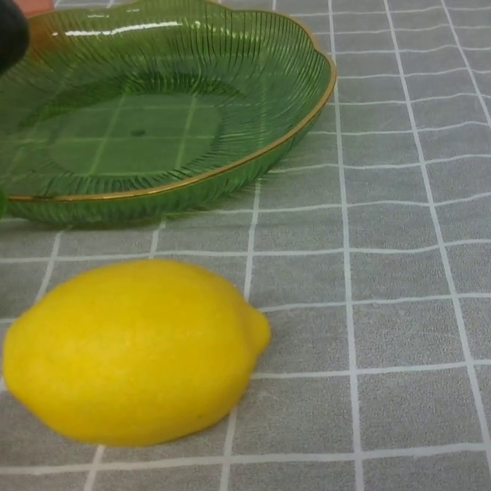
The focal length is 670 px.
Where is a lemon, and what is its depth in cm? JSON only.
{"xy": [135, 347], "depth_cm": 21.6}
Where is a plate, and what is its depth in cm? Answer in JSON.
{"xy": [164, 93], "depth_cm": 45.4}
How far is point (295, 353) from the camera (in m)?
0.280
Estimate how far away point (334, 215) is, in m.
0.349
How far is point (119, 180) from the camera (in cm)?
37.7
